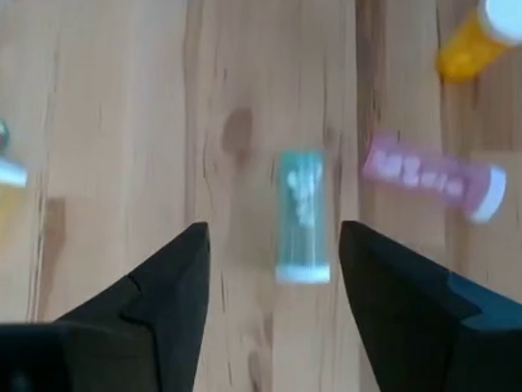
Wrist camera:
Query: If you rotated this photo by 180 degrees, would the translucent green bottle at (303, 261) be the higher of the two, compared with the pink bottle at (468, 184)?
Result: Yes
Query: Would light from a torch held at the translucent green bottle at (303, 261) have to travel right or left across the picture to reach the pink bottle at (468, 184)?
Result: Right
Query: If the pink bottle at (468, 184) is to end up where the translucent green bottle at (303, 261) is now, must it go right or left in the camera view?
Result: Left
